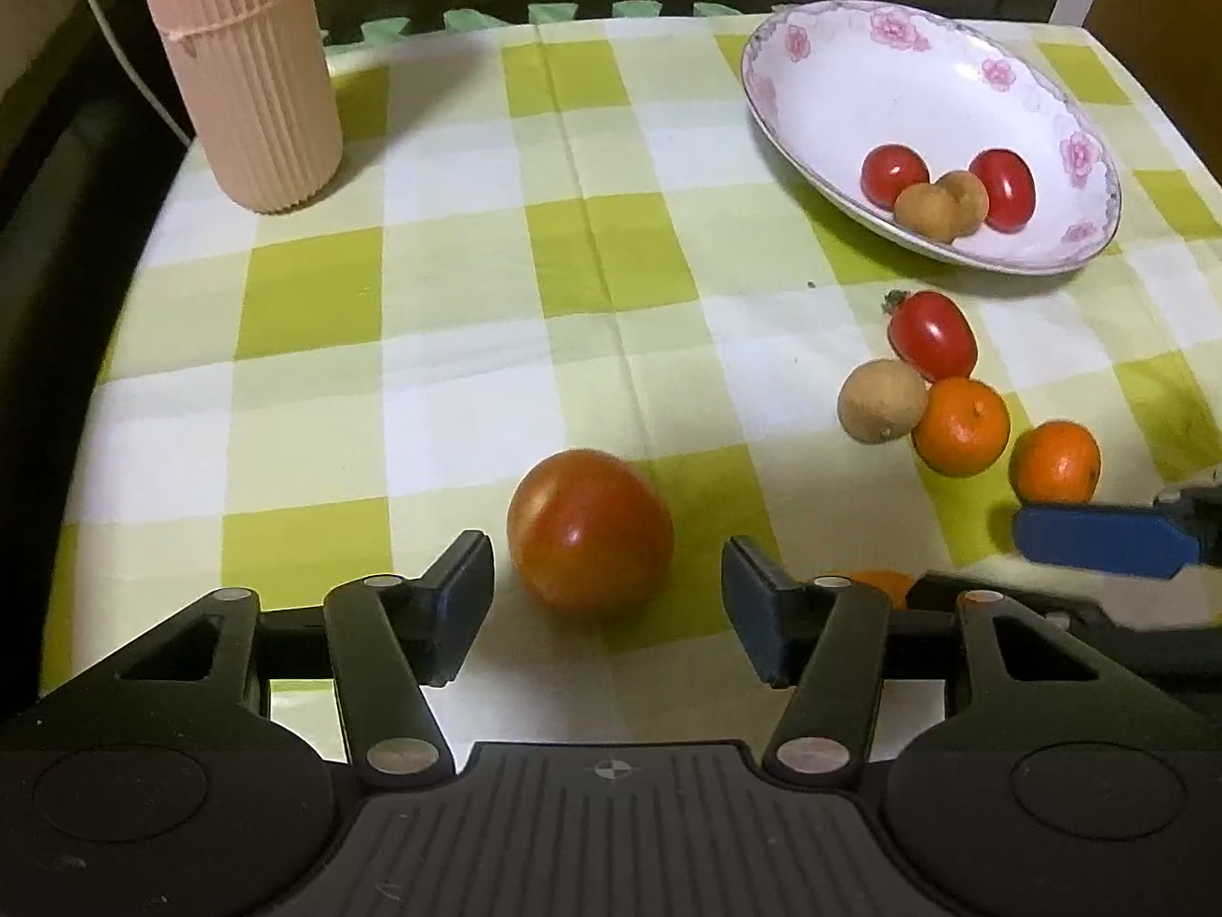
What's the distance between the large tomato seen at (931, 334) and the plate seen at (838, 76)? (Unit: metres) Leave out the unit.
0.158
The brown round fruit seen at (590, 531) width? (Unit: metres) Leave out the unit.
0.039
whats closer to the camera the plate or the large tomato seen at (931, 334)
large tomato
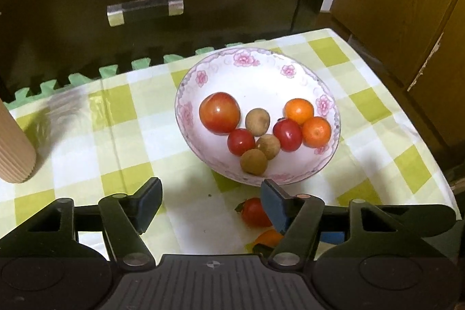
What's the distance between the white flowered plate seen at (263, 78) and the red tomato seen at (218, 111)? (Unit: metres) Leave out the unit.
0.106
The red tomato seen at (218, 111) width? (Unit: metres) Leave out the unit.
0.042
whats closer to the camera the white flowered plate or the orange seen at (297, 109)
orange
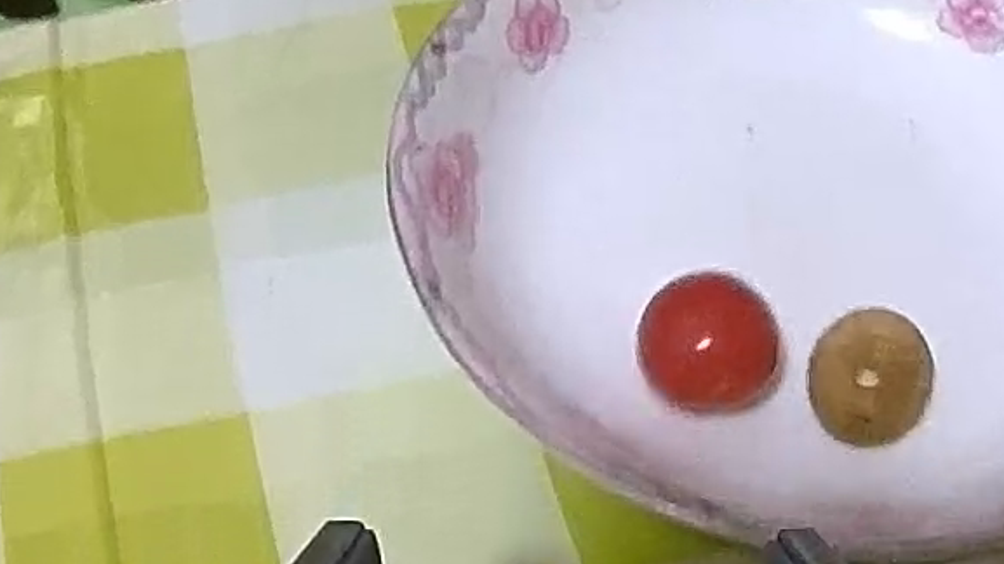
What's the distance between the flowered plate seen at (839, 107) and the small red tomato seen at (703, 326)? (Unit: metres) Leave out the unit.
0.094
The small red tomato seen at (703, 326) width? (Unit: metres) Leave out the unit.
0.027
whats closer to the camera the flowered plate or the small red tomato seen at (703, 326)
small red tomato
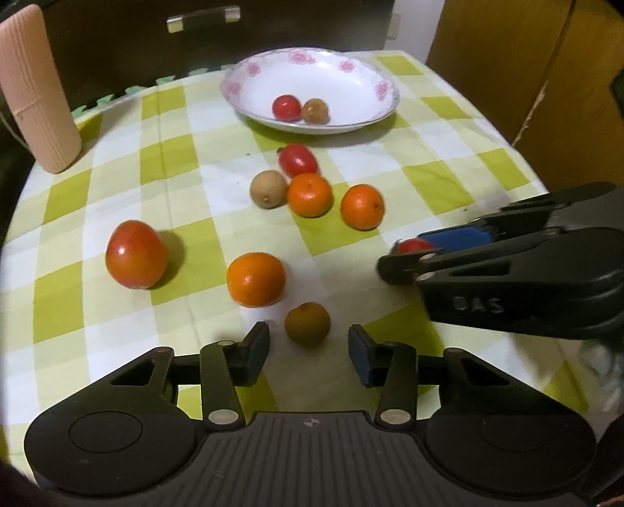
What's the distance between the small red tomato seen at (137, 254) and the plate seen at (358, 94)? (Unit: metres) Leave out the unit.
0.282
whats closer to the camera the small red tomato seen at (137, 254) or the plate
small red tomato
